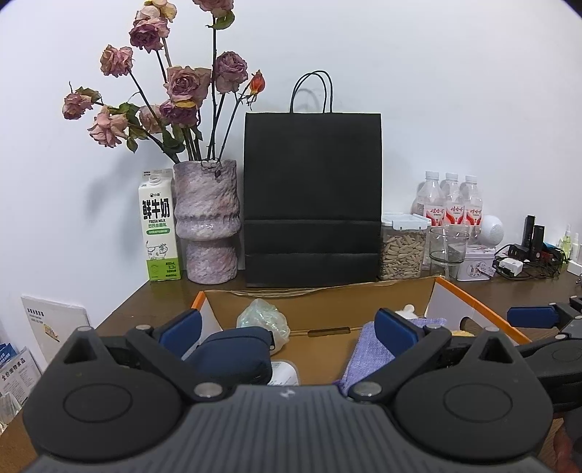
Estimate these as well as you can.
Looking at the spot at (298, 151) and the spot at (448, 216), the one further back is the spot at (448, 216).
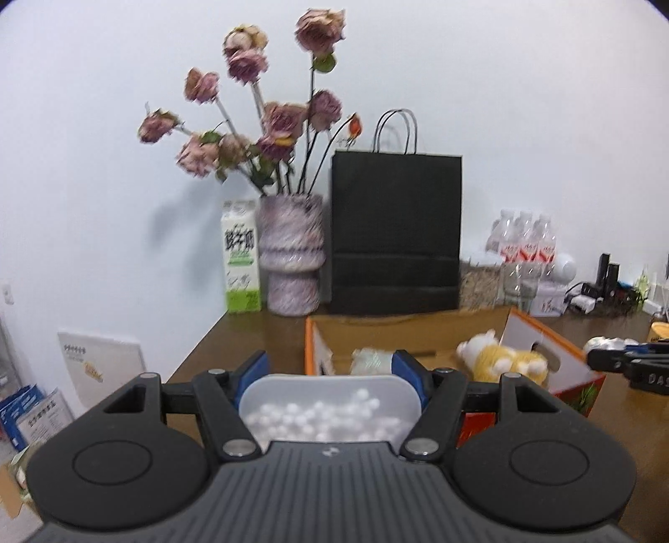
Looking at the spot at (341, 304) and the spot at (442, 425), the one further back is the spot at (341, 304).
